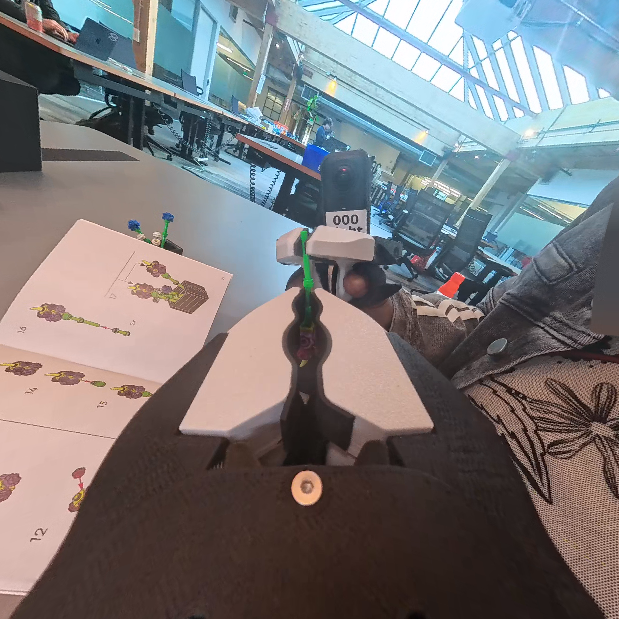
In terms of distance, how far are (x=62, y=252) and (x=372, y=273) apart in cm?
22.0

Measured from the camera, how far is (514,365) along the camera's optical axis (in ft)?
0.65

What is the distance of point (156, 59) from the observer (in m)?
4.35

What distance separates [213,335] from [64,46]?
8.062 feet

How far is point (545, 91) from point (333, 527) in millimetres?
7189

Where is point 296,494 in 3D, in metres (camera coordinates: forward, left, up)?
(0.049, 0.003, -0.035)

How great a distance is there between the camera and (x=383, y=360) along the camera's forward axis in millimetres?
83

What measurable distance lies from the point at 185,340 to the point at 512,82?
7.17 meters

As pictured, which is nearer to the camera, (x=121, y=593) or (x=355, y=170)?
(x=121, y=593)

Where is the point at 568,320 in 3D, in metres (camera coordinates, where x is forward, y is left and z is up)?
(0.186, -0.185, -0.008)

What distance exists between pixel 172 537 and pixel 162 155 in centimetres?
433.9

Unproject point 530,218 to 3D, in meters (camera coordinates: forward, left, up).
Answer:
(4.895, -4.159, 1.723)

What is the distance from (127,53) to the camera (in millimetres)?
2738

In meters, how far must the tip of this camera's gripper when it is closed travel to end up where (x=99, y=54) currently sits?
3.01

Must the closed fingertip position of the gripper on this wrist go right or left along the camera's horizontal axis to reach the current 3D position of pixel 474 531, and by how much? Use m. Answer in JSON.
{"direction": "right", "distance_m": 0.028}

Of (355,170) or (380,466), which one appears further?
(355,170)

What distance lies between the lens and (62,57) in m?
1.62

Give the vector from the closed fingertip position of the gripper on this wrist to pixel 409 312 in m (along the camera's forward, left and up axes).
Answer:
(0.127, -0.105, -0.013)

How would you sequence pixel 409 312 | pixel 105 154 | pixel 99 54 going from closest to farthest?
1. pixel 409 312
2. pixel 105 154
3. pixel 99 54

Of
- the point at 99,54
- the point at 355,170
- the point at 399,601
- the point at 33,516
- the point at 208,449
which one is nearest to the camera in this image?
the point at 399,601

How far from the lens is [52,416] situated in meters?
0.14

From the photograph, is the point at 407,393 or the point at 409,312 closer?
the point at 407,393

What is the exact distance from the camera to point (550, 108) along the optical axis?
4696mm

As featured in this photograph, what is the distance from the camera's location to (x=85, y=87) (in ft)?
14.60

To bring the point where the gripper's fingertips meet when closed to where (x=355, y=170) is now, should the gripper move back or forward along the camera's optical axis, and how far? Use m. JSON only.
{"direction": "forward", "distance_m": 0.083}

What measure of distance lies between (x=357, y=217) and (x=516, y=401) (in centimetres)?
18.9

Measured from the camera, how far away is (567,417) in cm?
15.2
